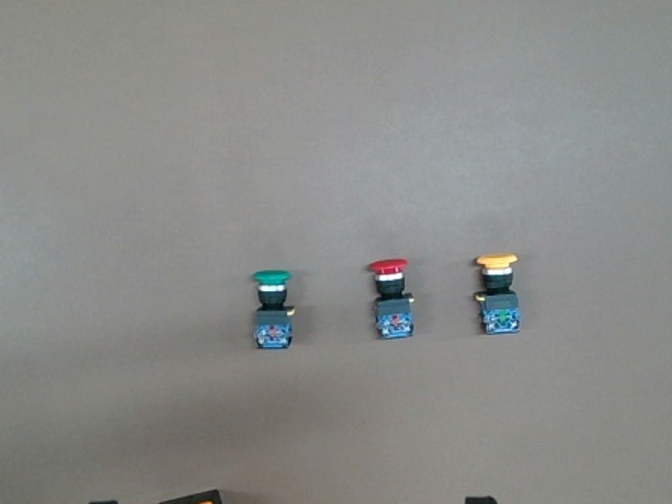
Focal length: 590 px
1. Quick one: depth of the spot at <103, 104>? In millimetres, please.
615 millimetres
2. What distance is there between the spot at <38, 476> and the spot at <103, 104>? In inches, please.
16.3 inches
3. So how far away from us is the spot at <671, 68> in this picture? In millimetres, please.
593 millimetres
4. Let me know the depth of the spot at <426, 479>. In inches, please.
24.3 inches
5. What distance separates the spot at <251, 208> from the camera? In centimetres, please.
61.3 centimetres
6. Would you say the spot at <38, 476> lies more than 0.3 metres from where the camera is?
yes
